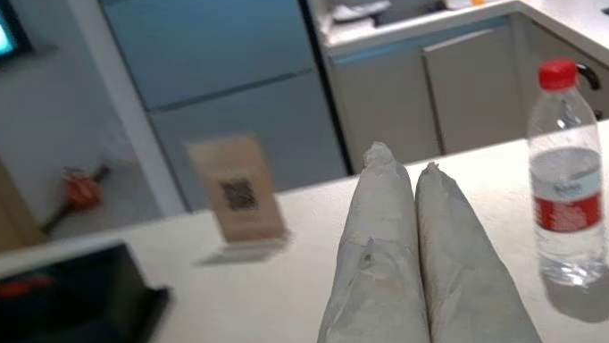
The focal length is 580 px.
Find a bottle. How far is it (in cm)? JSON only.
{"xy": [569, 179], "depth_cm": 51.0}
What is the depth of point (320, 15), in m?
2.032
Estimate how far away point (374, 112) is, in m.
2.077
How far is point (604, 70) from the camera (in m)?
1.231
